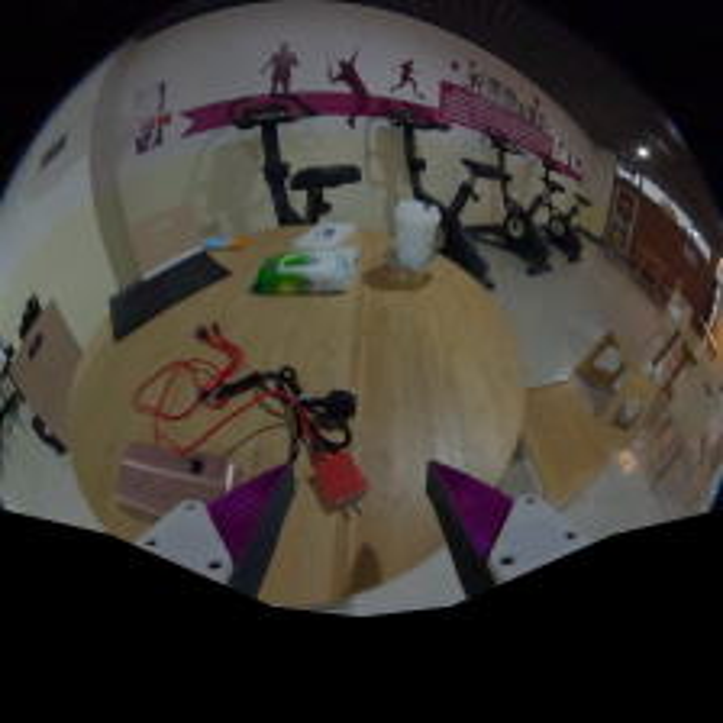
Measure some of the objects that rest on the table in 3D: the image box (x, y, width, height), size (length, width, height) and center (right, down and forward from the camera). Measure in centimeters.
red charger: [316, 452, 52, 58], [6.6, 4.2, 2.1], [-2.5, 11.5, 27.0] cm

